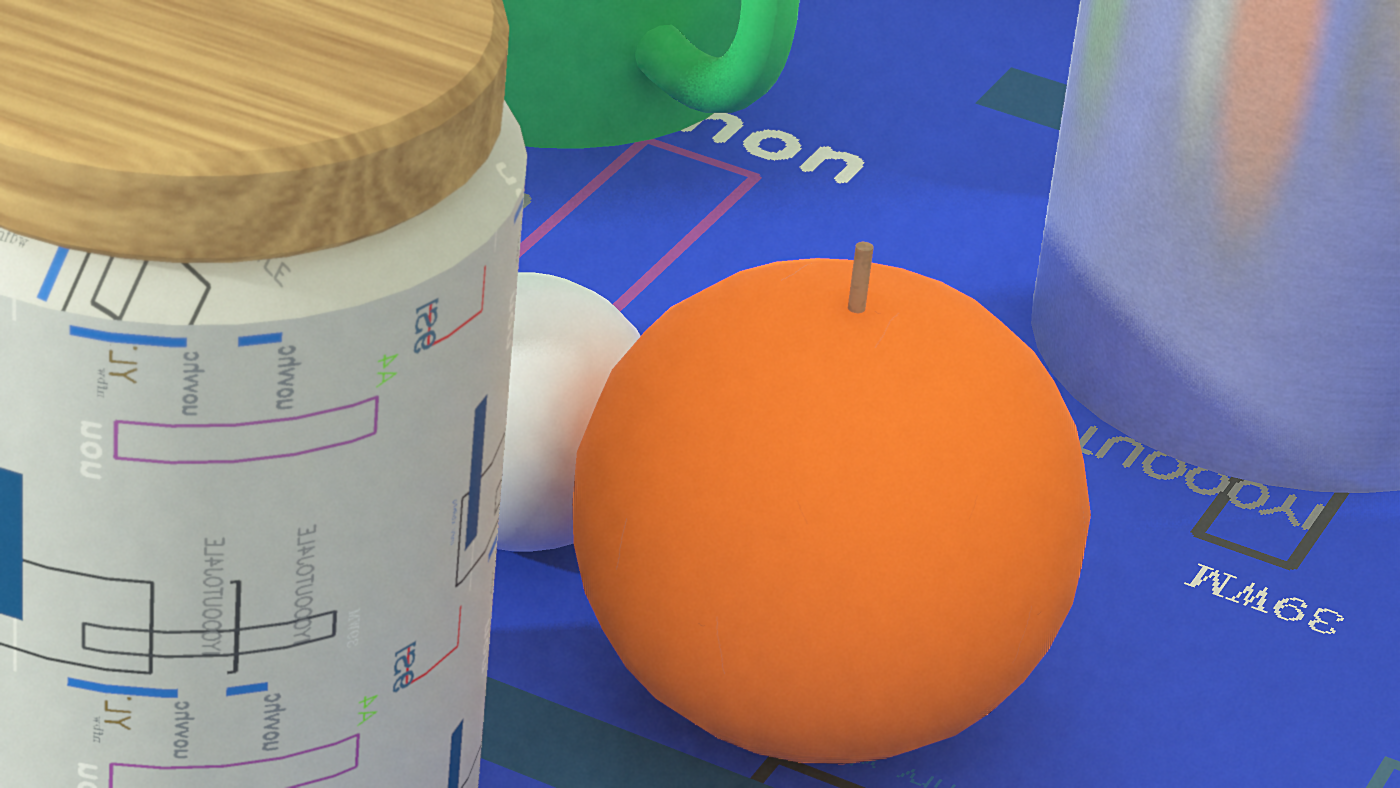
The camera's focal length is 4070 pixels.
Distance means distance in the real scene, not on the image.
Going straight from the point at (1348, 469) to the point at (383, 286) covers 23.3 cm.
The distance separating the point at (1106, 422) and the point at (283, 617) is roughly 21.5 cm.
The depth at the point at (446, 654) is 52.4 cm.
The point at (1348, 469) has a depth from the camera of 66.3 cm.
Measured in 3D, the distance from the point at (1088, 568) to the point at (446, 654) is 15.0 cm.
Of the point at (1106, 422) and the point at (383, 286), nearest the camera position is the point at (383, 286).
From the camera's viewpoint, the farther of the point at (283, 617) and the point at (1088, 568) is the point at (1088, 568).
